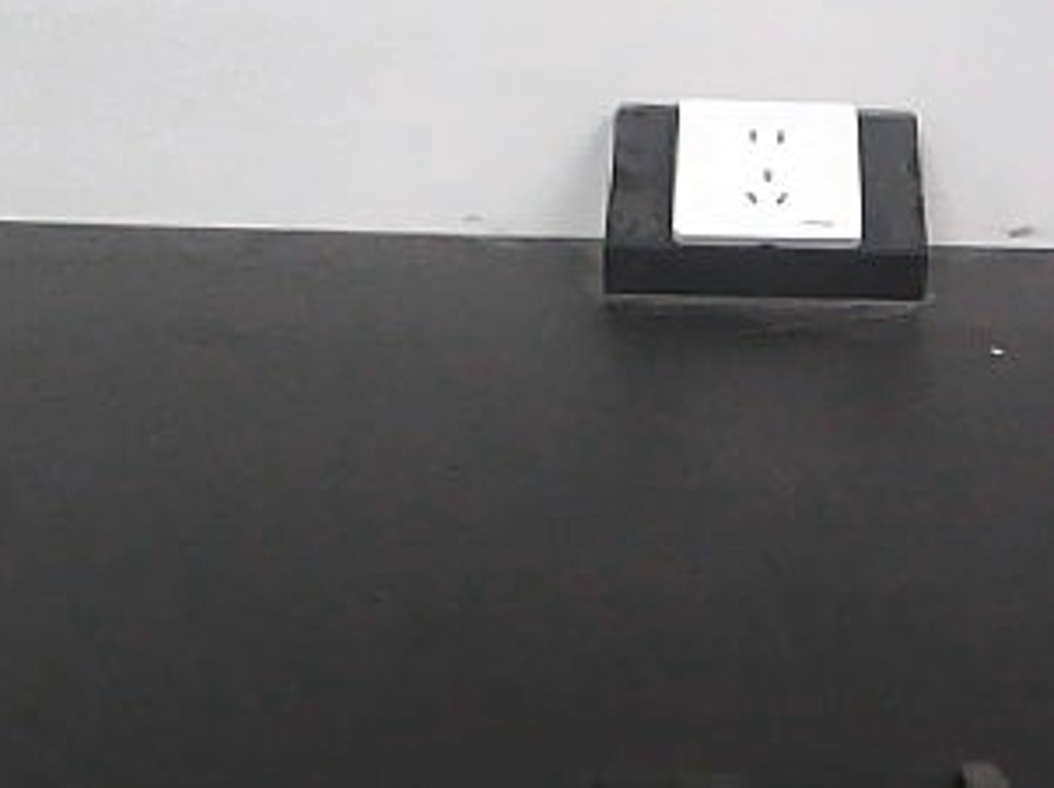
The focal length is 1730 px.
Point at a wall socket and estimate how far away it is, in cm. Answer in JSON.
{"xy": [761, 166], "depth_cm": 80.5}
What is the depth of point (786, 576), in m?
0.541
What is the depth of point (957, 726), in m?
0.465
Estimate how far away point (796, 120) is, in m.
0.823
